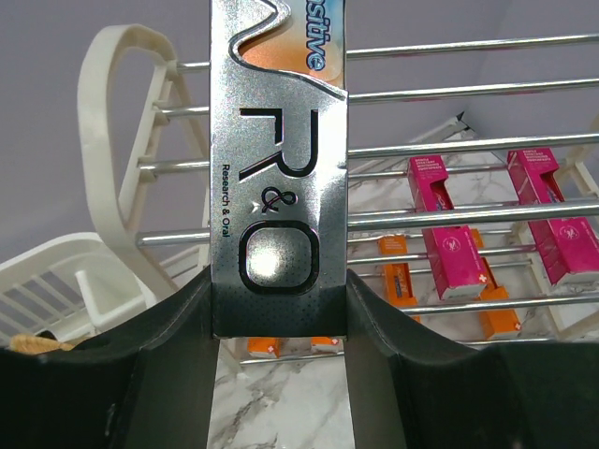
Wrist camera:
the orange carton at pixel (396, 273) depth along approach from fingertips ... 20 cm
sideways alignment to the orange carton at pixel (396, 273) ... right: 14 cm
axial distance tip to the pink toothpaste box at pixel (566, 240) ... 13 cm
